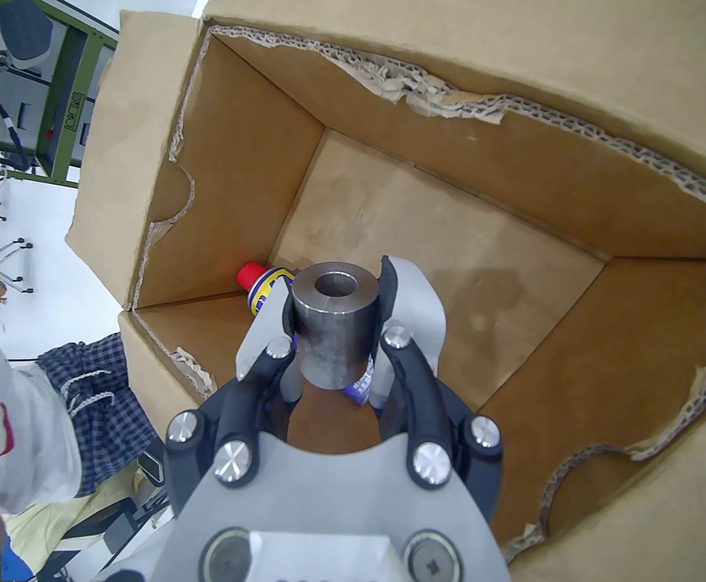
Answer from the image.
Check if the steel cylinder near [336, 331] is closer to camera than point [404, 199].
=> Yep.
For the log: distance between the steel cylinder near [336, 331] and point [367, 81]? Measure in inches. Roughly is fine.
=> Roughly 5 inches.
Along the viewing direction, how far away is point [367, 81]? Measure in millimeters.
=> Roughly 121 millimeters.
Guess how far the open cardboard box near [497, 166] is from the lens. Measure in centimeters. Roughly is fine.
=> Roughly 14 centimeters.
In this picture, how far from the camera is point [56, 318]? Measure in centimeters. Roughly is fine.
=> Roughly 201 centimeters.
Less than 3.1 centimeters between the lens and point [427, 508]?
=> Nope.
